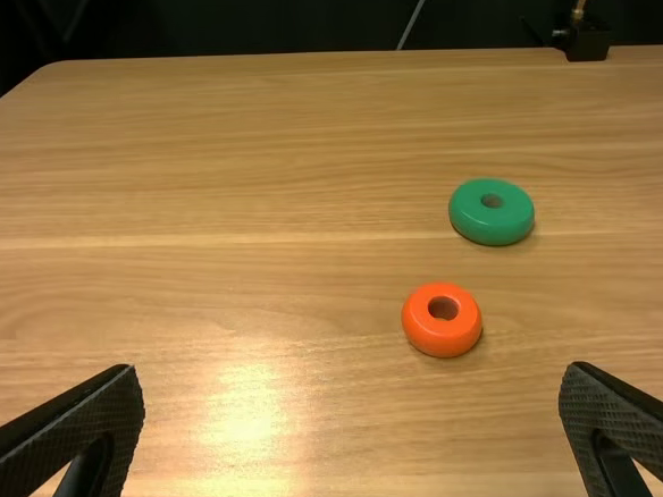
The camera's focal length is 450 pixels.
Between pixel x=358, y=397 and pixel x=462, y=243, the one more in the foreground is pixel x=358, y=397.
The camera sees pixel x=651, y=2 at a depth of fifty-eight centimetres.
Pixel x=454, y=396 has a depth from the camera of twenty-two centimetres.
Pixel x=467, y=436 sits twenty-one centimetres from the camera.
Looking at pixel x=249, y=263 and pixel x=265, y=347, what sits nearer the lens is pixel x=265, y=347.
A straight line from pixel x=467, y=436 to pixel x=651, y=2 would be sixty-eight centimetres long.
